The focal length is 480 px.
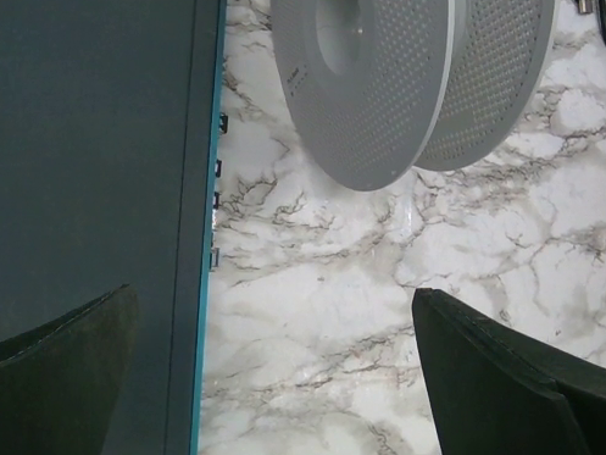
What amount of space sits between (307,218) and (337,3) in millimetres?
157

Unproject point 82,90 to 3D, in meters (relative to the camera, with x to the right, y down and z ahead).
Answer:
(-0.133, -0.082, 0.287)

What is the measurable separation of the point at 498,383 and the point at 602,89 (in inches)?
20.98

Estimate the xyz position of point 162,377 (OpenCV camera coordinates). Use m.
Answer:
(-0.087, 0.093, 0.292)

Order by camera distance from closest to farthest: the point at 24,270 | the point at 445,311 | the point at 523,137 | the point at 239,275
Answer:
the point at 445,311 → the point at 24,270 → the point at 239,275 → the point at 523,137

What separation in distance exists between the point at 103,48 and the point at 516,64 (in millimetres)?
239

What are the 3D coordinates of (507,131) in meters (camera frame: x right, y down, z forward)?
(0.113, -0.053, 0.266)

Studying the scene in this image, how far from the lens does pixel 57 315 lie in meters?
0.274

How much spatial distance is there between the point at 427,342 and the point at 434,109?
0.414 feet

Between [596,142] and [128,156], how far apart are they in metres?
0.464

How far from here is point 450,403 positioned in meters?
0.116

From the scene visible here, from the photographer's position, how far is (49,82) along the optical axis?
281 mm

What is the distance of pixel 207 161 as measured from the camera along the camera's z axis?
312 millimetres

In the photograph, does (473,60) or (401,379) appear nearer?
(473,60)

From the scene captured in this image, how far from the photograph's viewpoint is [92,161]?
0.287 metres

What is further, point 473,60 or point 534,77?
point 473,60

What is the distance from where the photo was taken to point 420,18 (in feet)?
0.708

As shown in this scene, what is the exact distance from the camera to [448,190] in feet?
1.405

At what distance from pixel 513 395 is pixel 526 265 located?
1.345ft

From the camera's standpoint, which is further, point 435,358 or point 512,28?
point 512,28

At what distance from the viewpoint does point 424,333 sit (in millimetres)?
137

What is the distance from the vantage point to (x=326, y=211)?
1.263ft

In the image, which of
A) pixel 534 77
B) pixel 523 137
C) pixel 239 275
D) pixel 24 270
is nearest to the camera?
pixel 534 77
